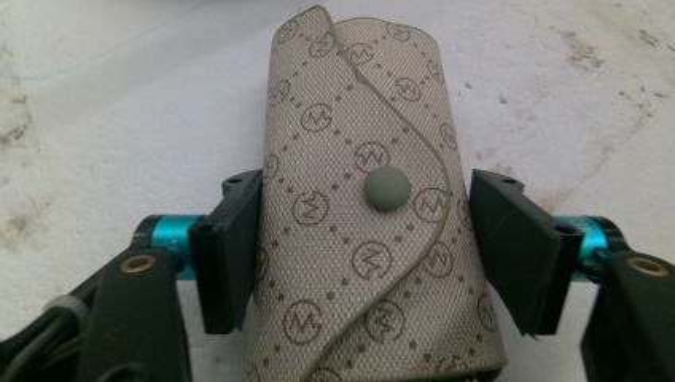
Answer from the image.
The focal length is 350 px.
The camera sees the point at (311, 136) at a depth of 3.5 inches.
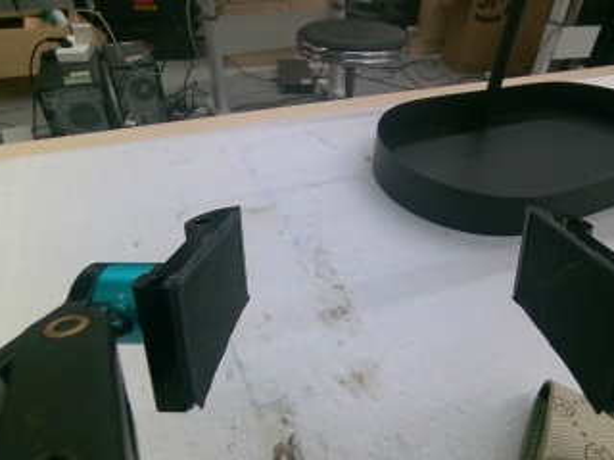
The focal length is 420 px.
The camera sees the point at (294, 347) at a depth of 7.7 inches.
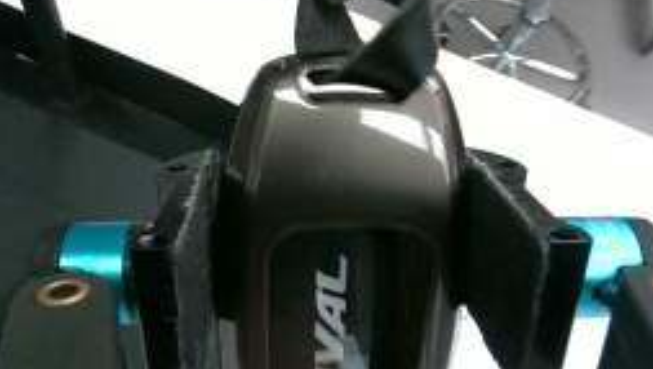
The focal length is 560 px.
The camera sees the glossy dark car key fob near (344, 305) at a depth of 3.8 inches.
